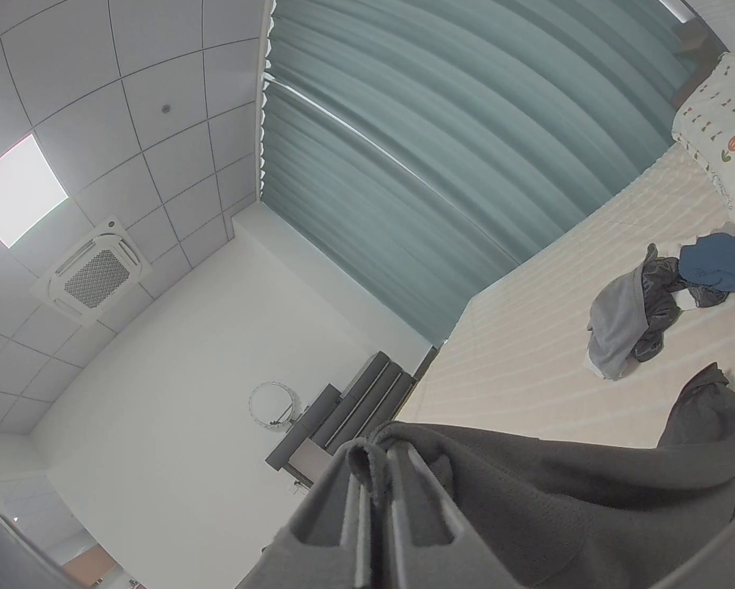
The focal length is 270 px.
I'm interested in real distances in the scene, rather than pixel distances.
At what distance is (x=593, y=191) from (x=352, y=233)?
2.069 metres

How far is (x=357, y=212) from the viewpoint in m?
2.478

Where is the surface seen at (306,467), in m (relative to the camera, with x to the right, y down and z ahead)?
(-0.650, 1.832, 2.579)

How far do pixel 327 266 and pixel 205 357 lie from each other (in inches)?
69.43

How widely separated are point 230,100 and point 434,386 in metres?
2.653

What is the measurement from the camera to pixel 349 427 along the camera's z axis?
103.23 inches

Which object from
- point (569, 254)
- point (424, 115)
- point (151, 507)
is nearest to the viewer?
point (569, 254)

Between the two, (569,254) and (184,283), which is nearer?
(569,254)

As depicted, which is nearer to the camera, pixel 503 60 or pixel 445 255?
pixel 503 60

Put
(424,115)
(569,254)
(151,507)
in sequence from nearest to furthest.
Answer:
(569,254)
(424,115)
(151,507)

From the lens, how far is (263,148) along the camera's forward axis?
103.32 inches

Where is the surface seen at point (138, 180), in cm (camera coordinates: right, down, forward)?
(-180.9, -90.8, 168.7)

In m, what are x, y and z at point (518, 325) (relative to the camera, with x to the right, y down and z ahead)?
(0.613, 0.124, 1.024)

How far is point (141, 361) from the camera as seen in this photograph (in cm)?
254.6

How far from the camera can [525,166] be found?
53.75 inches

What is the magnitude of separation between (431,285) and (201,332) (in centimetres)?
259.7

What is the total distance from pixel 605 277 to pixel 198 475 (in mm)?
3592

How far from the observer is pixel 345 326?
3169 millimetres

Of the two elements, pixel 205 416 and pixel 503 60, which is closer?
pixel 503 60

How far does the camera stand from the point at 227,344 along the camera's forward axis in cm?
291.4

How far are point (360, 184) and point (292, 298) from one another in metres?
1.664

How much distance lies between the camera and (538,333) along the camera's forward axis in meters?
0.853

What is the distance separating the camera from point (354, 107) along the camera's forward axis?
174.7 cm
